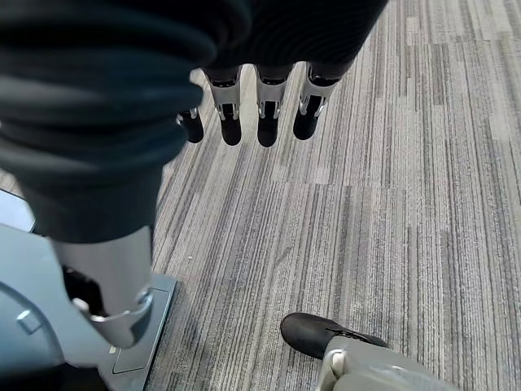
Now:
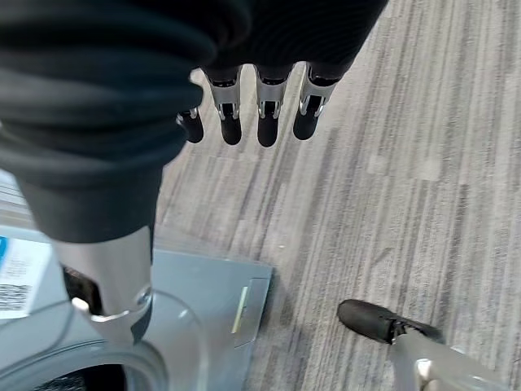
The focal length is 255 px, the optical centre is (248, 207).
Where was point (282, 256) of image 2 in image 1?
[190, 267]
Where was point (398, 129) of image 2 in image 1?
[294, 144]
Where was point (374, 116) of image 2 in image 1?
hidden
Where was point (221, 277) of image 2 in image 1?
hidden
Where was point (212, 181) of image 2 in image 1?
hidden
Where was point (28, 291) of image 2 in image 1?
out of view
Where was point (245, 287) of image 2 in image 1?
hidden
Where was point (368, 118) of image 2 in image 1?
hidden
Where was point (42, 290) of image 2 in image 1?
out of view
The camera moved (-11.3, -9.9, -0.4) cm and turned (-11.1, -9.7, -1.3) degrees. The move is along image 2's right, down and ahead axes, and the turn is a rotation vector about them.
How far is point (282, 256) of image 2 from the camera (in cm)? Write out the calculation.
Match in image 1: (190, 267)
Lens distortion: small
With the camera's turn undone = (190, 267) rotated by (11.1, 9.7, 1.3) degrees = (234, 215)
Disparity in x = 234 − 282 = -48 px
Pixels from centre = 234 − 248 = -14 px
Depth = (focal length × move right − pixels from centre × move ahead) / disparity = (255 × (-11.3) − (-14) × (-0.4)) / (-48) = (-2881.5 − 5.6) / (-48) = -2887.1 / (-48) = 60.1 cm
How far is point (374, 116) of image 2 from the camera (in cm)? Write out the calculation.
Match in image 1: hidden, so can't triangulate
Estimated depth ≈ 61.0 cm
